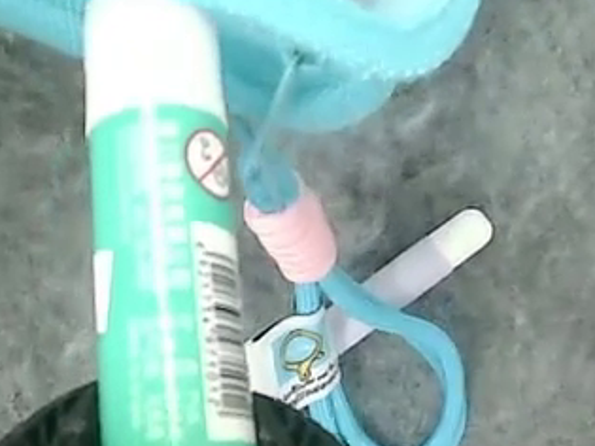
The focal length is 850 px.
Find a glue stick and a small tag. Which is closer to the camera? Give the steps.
Glue stick: at (178, 428), depth ≈ 11.2 cm
Small tag: at (291, 356), depth ≈ 24.0 cm
Depths: 11.2 < 24.0
Closer to the camera: glue stick
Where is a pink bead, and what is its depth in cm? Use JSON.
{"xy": [295, 235], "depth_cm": 20.2}
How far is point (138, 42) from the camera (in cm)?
13.1
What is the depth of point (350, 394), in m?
0.249
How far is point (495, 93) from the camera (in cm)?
22.8
